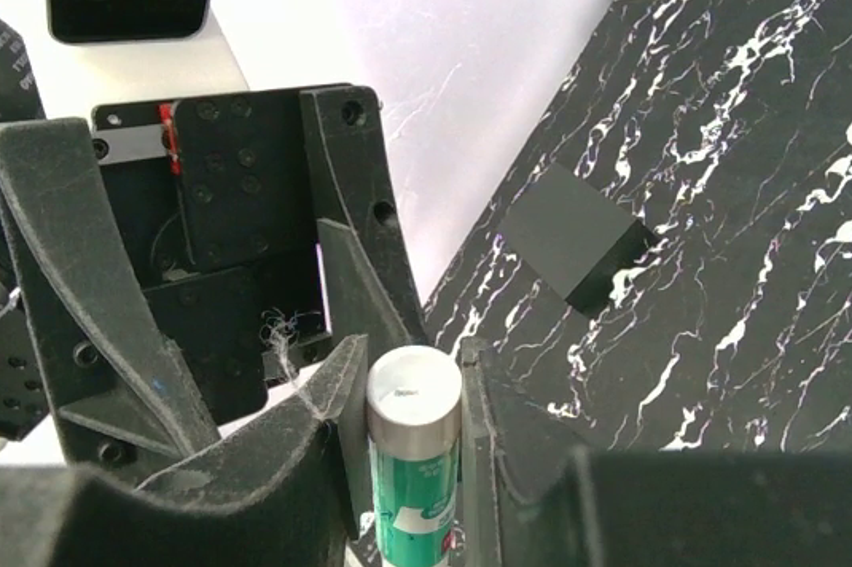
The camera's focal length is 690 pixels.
The dark block at (578, 239) appears at a camera distance of 665 millimeters.
The estimated width of the dark block at (578, 239) is 98 millimeters.
From where the picture was taken, the small glue stick at (414, 375) is about 135 millimeters away.
